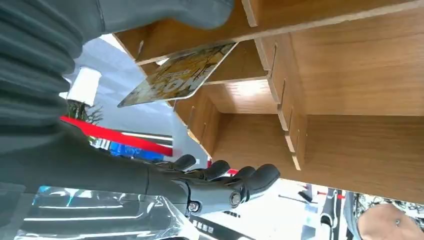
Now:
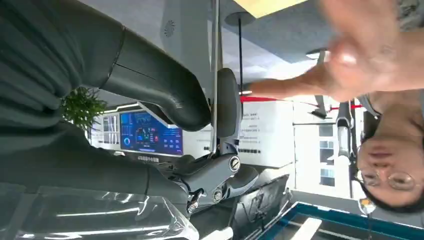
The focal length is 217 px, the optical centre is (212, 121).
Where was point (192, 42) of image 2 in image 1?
hidden
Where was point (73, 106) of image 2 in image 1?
hidden
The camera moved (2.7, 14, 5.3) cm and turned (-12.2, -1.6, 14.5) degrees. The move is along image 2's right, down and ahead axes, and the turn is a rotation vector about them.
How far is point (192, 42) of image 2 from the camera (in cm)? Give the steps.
In image 1: hidden, so can't triangulate
Estimated depth ~ 118.9 cm
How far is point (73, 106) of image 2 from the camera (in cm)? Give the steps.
In image 1: hidden, so can't triangulate
Estimated depth ~ 247.3 cm
